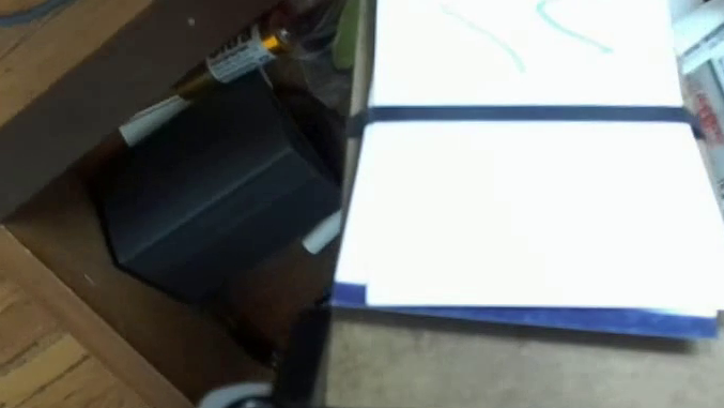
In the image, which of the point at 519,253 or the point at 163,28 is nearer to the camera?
the point at 519,253

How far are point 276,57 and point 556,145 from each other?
129 mm

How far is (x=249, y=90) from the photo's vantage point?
11.09 inches

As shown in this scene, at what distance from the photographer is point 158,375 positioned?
0.26 meters

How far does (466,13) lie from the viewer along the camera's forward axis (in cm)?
20.5

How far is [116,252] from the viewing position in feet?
0.92

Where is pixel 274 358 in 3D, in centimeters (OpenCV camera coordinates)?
(-3.7, 6.6, 33.2)

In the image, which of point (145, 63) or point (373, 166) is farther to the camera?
point (145, 63)

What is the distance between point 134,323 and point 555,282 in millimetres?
166

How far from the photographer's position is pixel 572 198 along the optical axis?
0.16 metres

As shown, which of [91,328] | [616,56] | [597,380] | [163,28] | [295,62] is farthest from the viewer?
[295,62]

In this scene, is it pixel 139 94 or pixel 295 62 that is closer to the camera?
pixel 139 94

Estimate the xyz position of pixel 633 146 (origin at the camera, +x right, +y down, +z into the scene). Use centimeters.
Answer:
(5.9, -1.3, 17.1)

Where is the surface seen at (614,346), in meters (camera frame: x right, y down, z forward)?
(0.047, 0.026, 0.143)

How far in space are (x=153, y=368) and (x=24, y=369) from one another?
785 mm

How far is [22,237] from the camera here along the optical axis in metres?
0.24

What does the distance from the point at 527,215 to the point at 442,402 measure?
44mm

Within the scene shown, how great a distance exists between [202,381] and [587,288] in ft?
0.57

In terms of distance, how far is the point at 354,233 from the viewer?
160 mm

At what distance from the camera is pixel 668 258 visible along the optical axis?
0.15 metres

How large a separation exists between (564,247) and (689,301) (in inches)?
0.99

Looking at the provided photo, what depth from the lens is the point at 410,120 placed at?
0.18 meters

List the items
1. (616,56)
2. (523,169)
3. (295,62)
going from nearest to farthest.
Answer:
(523,169) → (616,56) → (295,62)
